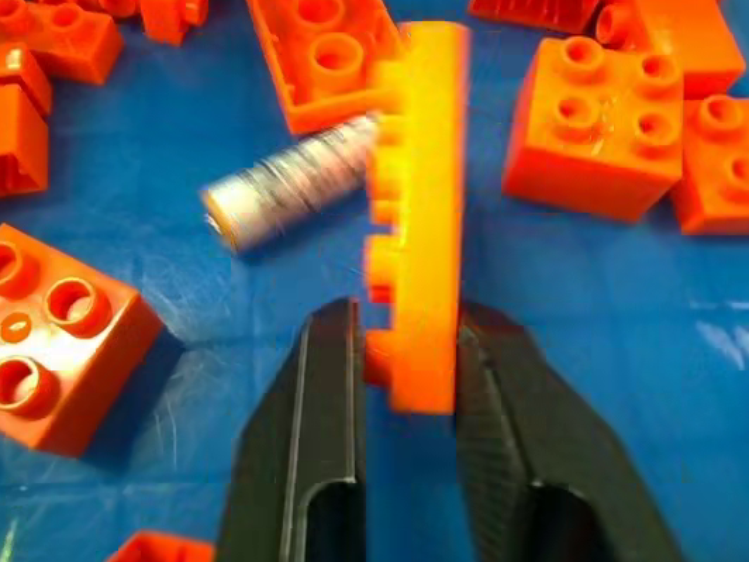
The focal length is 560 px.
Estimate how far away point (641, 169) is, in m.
0.11
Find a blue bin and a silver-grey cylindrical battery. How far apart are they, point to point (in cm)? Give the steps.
Blue bin: pixel (651, 316), depth ≈ 11.8 cm
Silver-grey cylindrical battery: pixel (254, 203), depth ≈ 11.7 cm
Difference across the image ≈ 8.8 cm
Depth difference = 11.8 - 11.7 = 0.1 cm
Distance = √(difference across the image² + depth difference²) = √(8.8² + 0.1²) = 8.8 cm
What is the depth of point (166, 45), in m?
0.15
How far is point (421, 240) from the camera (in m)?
0.09
